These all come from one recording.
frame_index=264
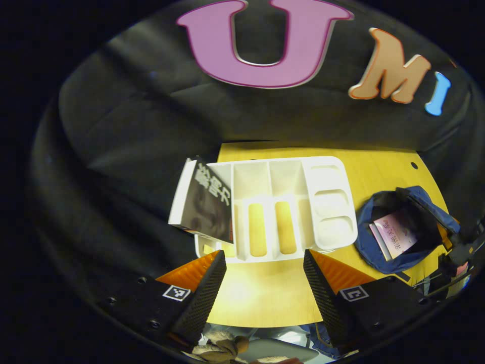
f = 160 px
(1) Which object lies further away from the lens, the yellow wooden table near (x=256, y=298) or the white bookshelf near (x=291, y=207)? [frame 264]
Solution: white bookshelf
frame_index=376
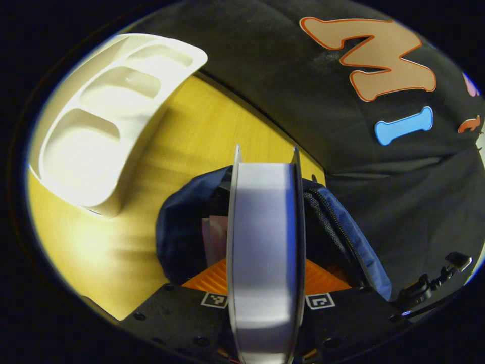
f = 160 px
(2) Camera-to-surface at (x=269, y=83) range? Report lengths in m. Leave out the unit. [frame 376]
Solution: 0.346
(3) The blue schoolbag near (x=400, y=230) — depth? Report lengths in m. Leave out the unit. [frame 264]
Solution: 0.310
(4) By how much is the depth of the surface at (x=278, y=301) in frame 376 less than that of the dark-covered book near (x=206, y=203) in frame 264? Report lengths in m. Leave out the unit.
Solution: 0.259
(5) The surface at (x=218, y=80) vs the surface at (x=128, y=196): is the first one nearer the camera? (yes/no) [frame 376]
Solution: No.
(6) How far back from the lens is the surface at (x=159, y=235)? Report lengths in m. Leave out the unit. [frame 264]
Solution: 0.583
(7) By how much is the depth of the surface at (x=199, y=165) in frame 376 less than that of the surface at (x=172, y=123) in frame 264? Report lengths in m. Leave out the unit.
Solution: 0.093
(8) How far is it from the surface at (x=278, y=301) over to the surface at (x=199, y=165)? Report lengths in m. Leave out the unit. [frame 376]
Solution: 0.334
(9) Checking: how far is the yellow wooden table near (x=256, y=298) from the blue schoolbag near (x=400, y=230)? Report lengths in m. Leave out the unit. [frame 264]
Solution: 0.518
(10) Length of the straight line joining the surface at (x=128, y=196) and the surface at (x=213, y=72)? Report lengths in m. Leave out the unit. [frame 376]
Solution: 0.394
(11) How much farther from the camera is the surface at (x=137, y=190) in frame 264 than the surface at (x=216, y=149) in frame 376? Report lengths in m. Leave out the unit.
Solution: 0.084
